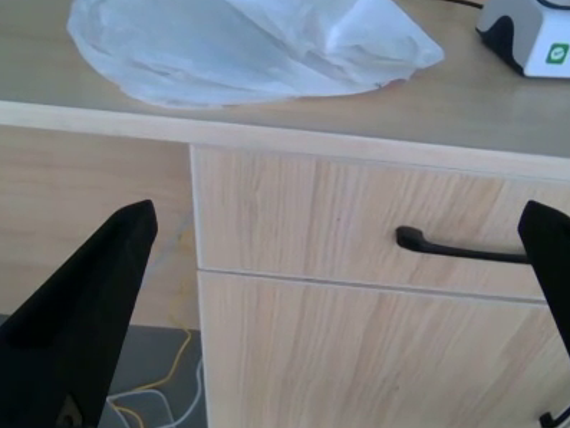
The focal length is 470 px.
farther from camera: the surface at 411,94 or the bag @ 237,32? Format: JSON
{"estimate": "surface at 411,94"}

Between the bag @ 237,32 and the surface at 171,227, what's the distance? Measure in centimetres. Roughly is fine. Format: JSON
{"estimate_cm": 79}

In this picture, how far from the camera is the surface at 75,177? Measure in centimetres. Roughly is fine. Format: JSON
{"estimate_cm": 96}

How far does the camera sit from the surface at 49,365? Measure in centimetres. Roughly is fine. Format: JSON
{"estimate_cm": 8}

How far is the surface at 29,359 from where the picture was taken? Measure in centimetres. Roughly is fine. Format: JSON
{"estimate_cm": 8}

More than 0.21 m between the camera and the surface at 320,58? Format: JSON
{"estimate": true}

